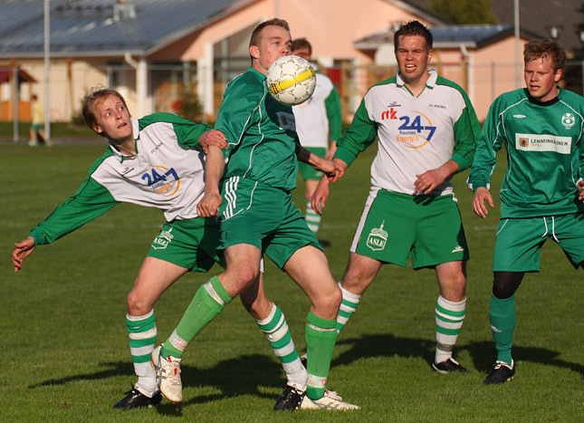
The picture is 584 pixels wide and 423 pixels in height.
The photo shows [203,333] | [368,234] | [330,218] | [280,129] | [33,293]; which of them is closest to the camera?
[280,129]

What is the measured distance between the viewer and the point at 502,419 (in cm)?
1087

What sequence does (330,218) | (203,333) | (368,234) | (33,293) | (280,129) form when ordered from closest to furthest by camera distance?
(280,129)
(368,234)
(203,333)
(33,293)
(330,218)

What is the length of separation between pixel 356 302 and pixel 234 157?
303cm

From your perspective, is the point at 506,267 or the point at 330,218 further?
the point at 330,218

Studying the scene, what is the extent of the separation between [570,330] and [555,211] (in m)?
3.63

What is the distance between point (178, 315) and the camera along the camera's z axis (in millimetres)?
18109

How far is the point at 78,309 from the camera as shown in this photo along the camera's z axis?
61.5 ft

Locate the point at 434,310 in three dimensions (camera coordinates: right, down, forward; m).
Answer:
(1.37, 0.95, 18.16)

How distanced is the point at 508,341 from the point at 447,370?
2.56ft

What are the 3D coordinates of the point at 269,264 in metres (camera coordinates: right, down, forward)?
(-0.29, 0.66, 23.81)

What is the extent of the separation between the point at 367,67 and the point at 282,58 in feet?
214

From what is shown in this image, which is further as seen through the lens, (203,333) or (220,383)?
(203,333)

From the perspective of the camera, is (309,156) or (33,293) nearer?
(309,156)

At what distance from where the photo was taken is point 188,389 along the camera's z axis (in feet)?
41.4

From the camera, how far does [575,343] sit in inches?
593

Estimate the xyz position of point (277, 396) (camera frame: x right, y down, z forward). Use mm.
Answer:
(-95, 1211, 12391)

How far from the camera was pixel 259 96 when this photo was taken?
440 inches

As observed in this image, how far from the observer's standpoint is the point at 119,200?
39.6 feet

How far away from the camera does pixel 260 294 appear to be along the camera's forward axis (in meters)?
11.8

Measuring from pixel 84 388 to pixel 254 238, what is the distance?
2.42 m

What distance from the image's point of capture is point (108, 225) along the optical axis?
3066cm

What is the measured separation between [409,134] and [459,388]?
195 cm
